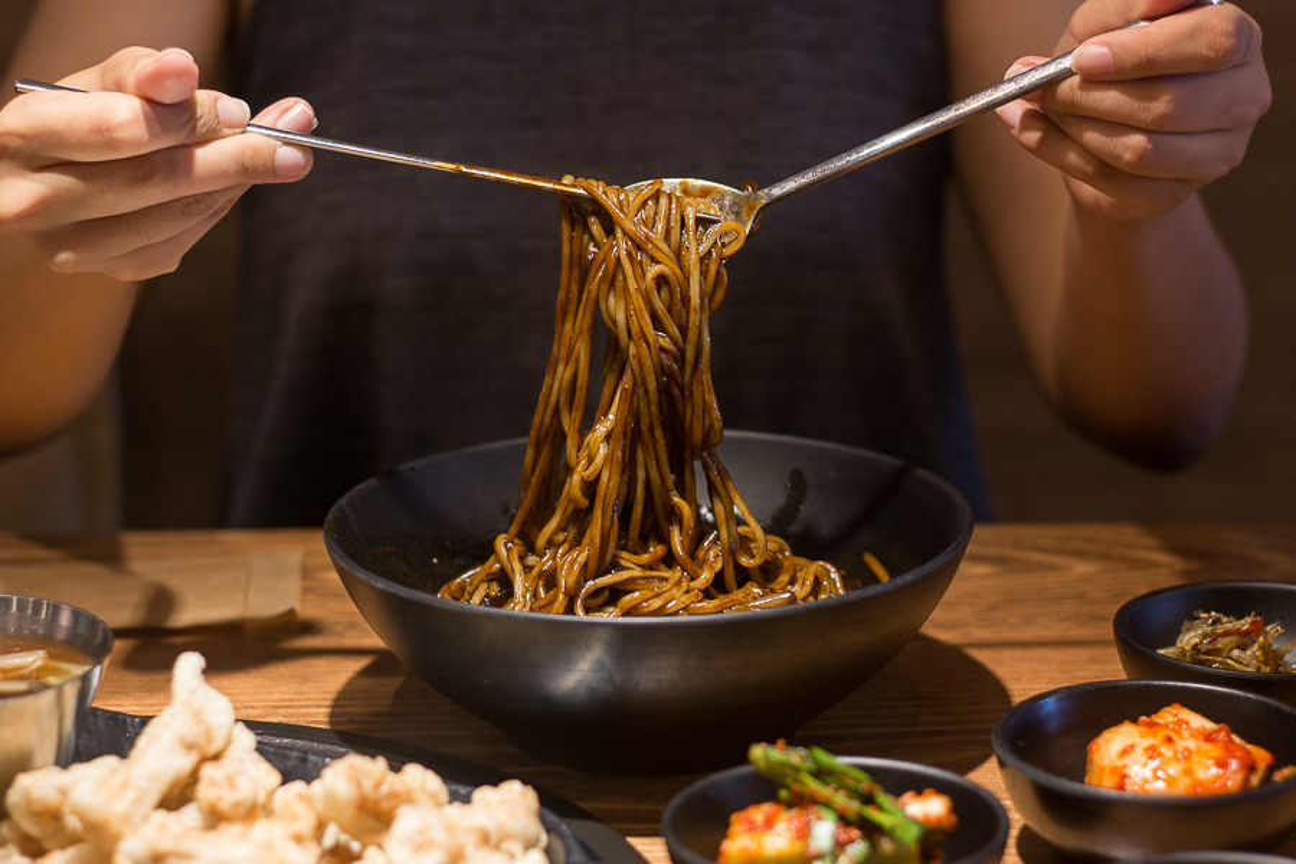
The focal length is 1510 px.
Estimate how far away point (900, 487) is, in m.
0.54
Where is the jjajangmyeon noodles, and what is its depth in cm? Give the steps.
Position in the image: (635, 435)
Opposite edges: (635, 193), (635, 612)
Size in pixels = 612 - 193 = 419 px
Real size: about 15.0 cm
Depth = focal length * real size / size in pixels = 1510 * 15.0 / 419 = 54.1 cm
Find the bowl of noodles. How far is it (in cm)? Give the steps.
Position in the image: (647, 532)
Opposite edges: (336, 509), (958, 560)
Size in pixels = sqrt((958 - 336)^2 + (560 - 509)^2) = 624 px
Real size: about 22.1 cm
Depth = focal length * real size / size in pixels = 1510 * 22.1 / 624 = 53.5 cm
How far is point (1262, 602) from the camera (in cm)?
49.9
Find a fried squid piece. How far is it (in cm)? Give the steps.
Position in the image: (157, 758)
Opposite edges: (88, 840), (215, 689)
Size in pixels = sqrt((215 - 88)^2 + (840 - 689)^2) = 197 px
Real size: about 5.0 cm
Depth = focal length * real size / size in pixels = 1510 * 5.0 / 197 = 38.3 cm
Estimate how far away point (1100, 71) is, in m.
0.49
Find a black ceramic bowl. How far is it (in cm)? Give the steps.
Position in the image: (653, 657)
Opposite edges: (365, 617), (941, 594)
Size in pixels = sqrt((941 - 365)^2 + (617 - 594)^2) = 576 px
Real size: about 16.8 cm
Depth = focal length * real size / size in pixels = 1510 * 16.8 / 576 = 44.0 cm
